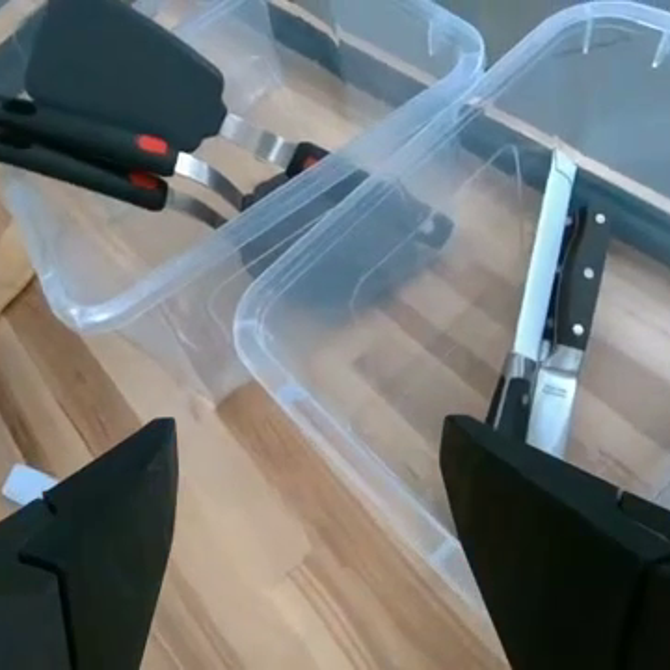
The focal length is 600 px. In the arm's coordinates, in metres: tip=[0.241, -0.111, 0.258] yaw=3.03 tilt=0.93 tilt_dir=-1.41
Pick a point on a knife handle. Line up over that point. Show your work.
Knife handle: at (579, 280)
Where the gripper would land: (410, 555)
Gap right in the image ≈ 0.103 m
Gap up in the image ≈ 0.168 m
Image right, in the arm's axes = (cos(yaw), sin(yaw)) = (cos(3.03), sin(3.03)) = (-0.994, 0.111)
Image up, in the arm's axes = (-sin(yaw), cos(yaw)) = (-0.111, -0.994)
Move = gap right × image right + gap up × image up = 0.103 × (-0.994, 0.111) + 0.168 × (-0.111, -0.994) = (-0.121, -0.156) m
Goal = tip + move = (0.241, -0.111) + (-0.121, -0.156) = (0.120, -0.267) m
Distance to move = √((-0.121)² + (-0.156)²) = 0.197 m
Lined up to begin with (within 0.02 m)? 0.197 ≥ 0.02, so no
